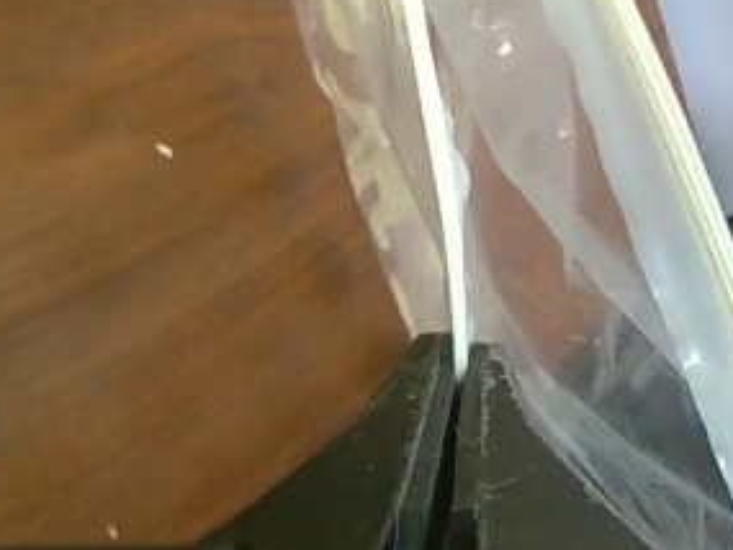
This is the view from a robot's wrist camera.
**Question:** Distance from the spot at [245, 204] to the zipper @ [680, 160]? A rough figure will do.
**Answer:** The real-world distance between the zipper @ [680, 160] and the spot at [245, 204] is approximately 0.22 m.

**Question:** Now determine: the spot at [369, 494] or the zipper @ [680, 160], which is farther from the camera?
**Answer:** Between the spot at [369, 494] and the zipper @ [680, 160], the more distant from the lens is the zipper @ [680, 160].

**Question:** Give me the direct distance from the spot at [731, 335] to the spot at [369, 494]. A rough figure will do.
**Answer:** Between the spot at [731, 335] and the spot at [369, 494], the distance is 0.07 m.

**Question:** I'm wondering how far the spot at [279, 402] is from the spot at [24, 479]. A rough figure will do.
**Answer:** The spot at [24, 479] and the spot at [279, 402] are 0.09 m apart.

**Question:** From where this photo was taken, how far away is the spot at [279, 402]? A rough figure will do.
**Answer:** The distance between the lens and the spot at [279, 402] is 0.34 m.

